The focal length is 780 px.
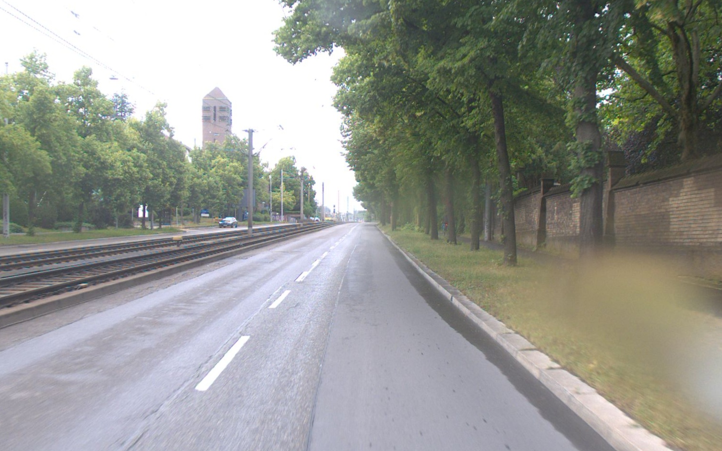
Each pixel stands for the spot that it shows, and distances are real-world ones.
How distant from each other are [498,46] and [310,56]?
484cm

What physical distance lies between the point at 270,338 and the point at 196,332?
106cm

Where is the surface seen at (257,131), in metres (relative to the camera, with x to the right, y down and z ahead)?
(-7.37, -6.35, 54.94)

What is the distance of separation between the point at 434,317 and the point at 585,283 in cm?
337

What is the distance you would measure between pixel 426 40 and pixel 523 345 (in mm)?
12866

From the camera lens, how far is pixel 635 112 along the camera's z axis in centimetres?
3197

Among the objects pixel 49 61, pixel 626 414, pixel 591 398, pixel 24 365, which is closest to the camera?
pixel 626 414

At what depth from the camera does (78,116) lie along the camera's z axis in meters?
56.7

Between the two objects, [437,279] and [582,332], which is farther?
[437,279]

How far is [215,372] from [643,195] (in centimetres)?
1606

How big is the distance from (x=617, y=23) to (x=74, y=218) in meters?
63.1

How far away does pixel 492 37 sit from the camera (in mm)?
18087

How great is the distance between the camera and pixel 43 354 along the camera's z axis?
8372 mm

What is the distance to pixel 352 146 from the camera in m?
43.9

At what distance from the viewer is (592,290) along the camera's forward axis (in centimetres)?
1320

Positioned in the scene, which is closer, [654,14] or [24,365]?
[24,365]

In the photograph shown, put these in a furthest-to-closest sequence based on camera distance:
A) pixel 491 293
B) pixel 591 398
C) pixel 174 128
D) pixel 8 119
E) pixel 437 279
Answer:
pixel 174 128 > pixel 8 119 > pixel 437 279 > pixel 491 293 > pixel 591 398

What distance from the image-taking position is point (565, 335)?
863 cm

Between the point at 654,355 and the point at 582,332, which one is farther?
the point at 582,332

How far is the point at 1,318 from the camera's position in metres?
9.76

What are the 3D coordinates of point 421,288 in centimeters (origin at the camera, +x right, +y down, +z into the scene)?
(132, 130, 1690)

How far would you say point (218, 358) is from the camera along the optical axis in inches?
326

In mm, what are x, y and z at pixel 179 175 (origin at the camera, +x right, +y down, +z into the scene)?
(-17264, -4509, 73560)
